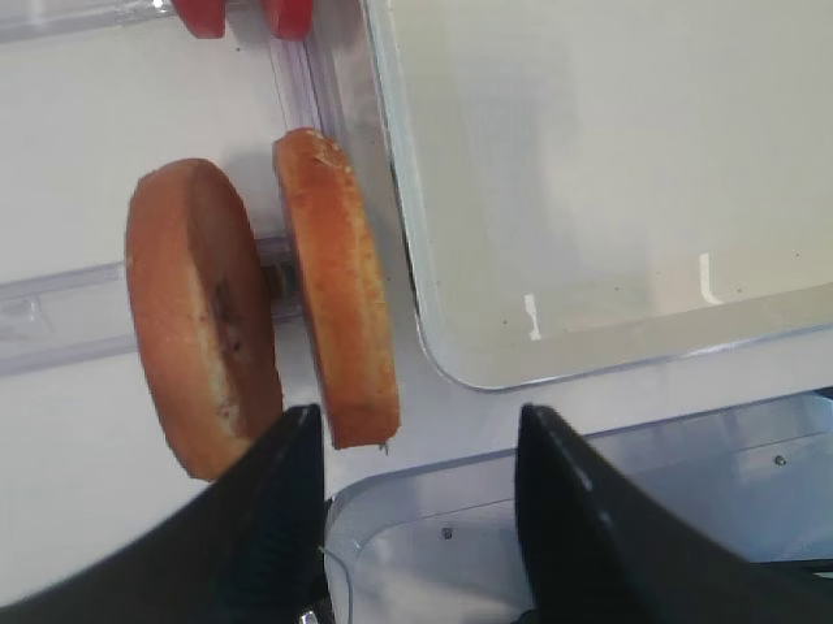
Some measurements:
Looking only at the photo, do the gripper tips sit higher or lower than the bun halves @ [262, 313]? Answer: lower
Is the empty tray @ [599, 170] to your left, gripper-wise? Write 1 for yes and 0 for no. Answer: 0
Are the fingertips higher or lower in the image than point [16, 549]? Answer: higher
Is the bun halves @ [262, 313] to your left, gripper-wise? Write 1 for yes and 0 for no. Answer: 1
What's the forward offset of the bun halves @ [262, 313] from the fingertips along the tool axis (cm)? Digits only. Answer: 9.6
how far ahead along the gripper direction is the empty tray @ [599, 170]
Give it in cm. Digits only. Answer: 14.8
